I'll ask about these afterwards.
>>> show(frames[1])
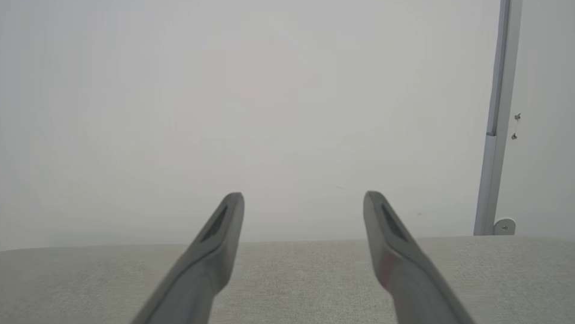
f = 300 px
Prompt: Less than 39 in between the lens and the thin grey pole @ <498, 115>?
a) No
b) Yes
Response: b)

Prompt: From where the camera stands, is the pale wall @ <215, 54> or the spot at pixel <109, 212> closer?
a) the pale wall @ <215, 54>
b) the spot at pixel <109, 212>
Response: a)

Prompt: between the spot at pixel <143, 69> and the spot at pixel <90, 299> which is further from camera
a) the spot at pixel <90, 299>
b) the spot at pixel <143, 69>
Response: b)

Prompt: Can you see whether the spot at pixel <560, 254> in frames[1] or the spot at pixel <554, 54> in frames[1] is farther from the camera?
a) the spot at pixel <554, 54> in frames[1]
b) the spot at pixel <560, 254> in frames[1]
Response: a)

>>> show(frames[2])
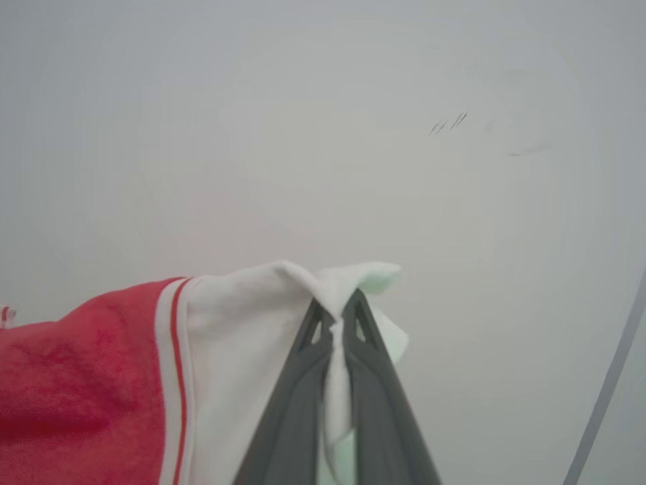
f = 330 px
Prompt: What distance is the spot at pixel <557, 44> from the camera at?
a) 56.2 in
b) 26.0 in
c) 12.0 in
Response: c)

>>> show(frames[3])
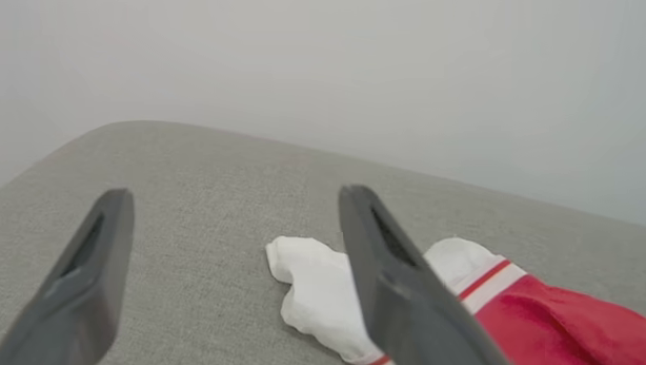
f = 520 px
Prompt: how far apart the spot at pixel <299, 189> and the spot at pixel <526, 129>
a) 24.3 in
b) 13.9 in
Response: b)

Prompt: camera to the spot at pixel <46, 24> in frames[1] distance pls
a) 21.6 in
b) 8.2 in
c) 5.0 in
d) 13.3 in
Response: a)

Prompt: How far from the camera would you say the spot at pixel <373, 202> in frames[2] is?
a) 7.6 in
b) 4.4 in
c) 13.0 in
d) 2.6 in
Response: c)

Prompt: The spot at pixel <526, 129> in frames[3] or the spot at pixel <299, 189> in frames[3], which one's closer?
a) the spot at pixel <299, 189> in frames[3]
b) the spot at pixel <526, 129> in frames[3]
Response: a)

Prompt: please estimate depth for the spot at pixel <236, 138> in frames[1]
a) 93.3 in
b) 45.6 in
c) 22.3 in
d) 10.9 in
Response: c)

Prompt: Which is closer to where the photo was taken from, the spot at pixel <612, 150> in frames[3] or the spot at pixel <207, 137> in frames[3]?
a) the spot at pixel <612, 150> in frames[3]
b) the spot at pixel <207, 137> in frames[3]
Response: b)

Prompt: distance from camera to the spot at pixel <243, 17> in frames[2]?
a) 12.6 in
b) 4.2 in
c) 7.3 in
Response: a)

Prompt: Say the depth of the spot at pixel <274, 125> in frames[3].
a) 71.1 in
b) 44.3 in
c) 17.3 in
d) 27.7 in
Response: d)

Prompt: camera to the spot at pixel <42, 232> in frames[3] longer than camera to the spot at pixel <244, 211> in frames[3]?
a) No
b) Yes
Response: a)

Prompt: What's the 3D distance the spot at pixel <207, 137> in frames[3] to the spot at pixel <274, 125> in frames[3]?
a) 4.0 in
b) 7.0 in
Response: b)

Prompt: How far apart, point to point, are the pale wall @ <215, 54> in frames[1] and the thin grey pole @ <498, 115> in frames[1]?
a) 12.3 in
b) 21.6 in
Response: b)

